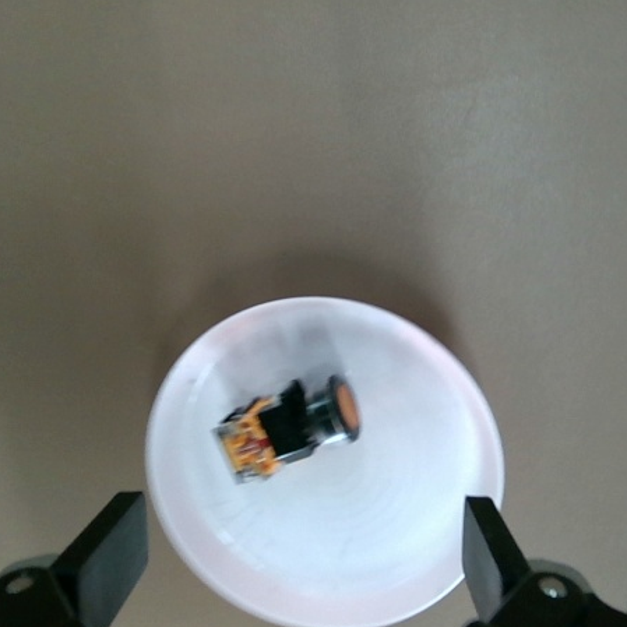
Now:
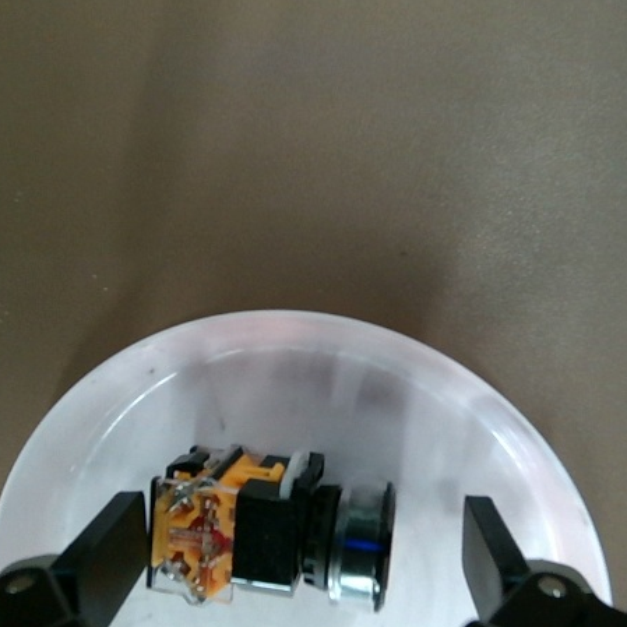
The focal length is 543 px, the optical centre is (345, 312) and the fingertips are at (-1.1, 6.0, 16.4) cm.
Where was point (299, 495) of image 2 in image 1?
[286, 400]
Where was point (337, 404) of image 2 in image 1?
[293, 349]
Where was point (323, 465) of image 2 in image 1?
[298, 383]
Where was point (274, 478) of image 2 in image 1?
[273, 400]
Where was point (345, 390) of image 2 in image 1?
[293, 340]
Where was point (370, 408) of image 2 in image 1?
[311, 343]
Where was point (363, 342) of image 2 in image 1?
[287, 311]
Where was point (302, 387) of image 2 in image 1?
[271, 349]
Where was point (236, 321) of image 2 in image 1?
[216, 333]
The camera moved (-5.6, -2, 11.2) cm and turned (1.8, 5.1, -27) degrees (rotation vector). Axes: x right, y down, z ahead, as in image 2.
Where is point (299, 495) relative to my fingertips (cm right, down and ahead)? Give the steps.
In image 1: (286, 400)
Lens distortion: small
Without the rotation = (286, 400) rotated by (-1.8, -5.1, 27) degrees = (199, 370)
Shift in y = 370 - 495 = -125 px
Pixels from centre = 370 - 312 = 58 px
Depth = (focal length * move down - pixels from centre * move ahead) / shift = (543 * (-2) - 58 * 11.2) / (-125) = (-1086 - 649.6) / (-125) = -1735.6 / (-125) = 13.9 cm
Right of the camera = (x - centre x) * depth / focal length = (299 - 345) * 13.9 / 543 = -1.2 cm
Down from the camera = (y - centre y) * depth / focal length = (495 - 312) * 13.9 / 543 = 4.7 cm
Offset = (right, down, depth) - fingertips = (-1.2, 4.7, 13.9) - (-1.1, 6.0, 16.4) = (-0.1, -1.3, -2.5) cm
Is that point where the fingertips would close? maybe
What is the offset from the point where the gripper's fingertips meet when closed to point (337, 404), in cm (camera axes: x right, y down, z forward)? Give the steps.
In image 1: (293, 349)
Lens distortion: small
Without the rotation = (293, 349) rotated by (-1.8, -5.1, 27) degrees = (230, 327)
Shift in x = 230 - 337 = -107 px
Pixels from centre = 230 - 345 = -115 px
Depth = (focal length * move right - pixels from centre * move ahead) / shift = (543 * (-5.6) - (-115) * 11.2) / (-107) = (-3040.8 - (-1288)) / (-107) = -1752.8 / (-107) = 16.4 cm
Right of the camera = (x - centre x) * depth / focal length = (337 - 345) * 16.4 / 543 = -0.2 cm
Down from the camera = (y - centre y) * depth / focal length = (404 - 312) * 16.4 / 543 = 2.8 cm
Offset = (right, down, depth) - fingertips = (-0.2, 2.8, 16.4) - (-1.1, 6.0, 16.4) = (0.9, -3.2, 0.0) cm
Is that point where the fingertips would close? no
